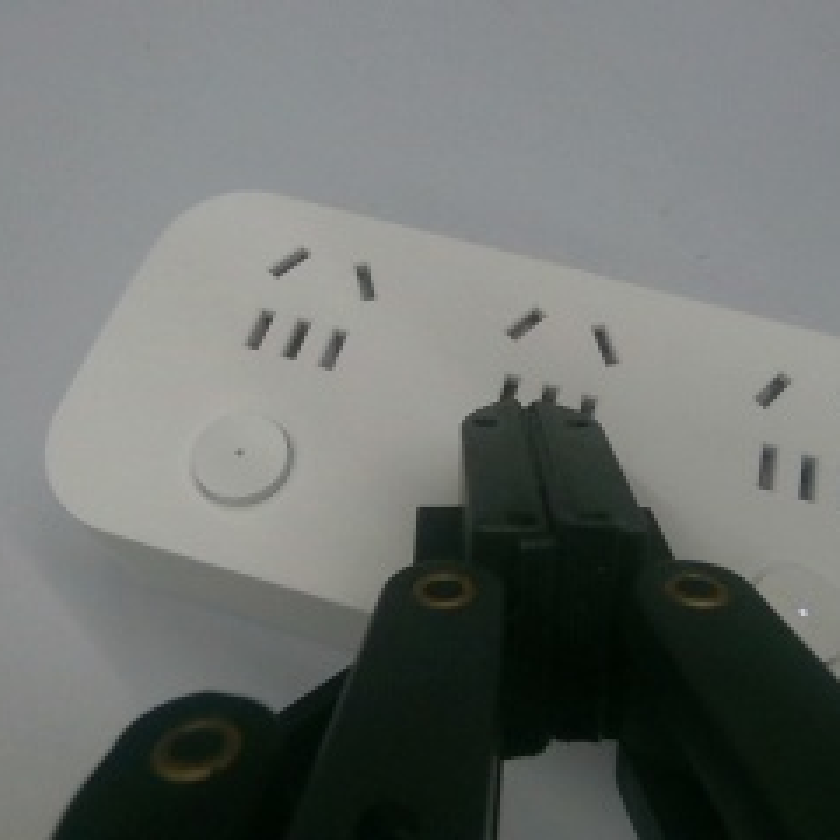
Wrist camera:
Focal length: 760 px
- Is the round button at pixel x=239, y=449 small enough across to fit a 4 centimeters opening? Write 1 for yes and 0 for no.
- 1
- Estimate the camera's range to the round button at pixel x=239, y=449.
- 11 centimeters
